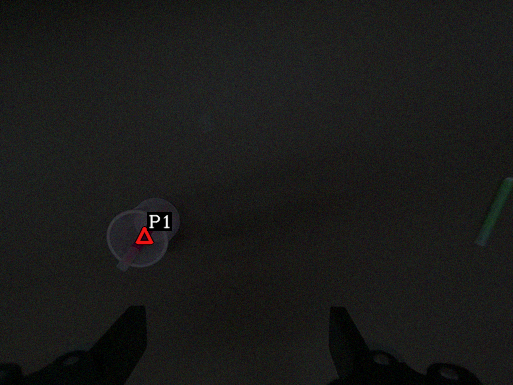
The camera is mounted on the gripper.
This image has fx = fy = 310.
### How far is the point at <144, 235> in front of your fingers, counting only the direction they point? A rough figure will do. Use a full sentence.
Depth-wise, along the approach, the point at <144, 235> lies in front of the fingers by 0.32 meters.

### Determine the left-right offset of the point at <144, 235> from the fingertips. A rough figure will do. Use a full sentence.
In the left-right direction, the point at <144, 235> is displaced from the claw by 0.17 meters to the left.

